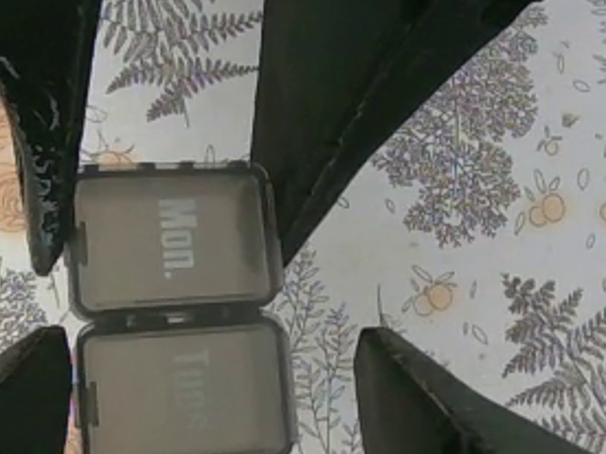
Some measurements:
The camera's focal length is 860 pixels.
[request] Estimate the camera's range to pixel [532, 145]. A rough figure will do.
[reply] about 14 inches
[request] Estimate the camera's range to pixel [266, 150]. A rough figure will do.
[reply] about 7 inches
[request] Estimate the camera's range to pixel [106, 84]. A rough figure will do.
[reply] about 13 inches
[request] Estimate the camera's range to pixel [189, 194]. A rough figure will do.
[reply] about 6 inches
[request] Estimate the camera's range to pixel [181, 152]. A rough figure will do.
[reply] about 13 inches
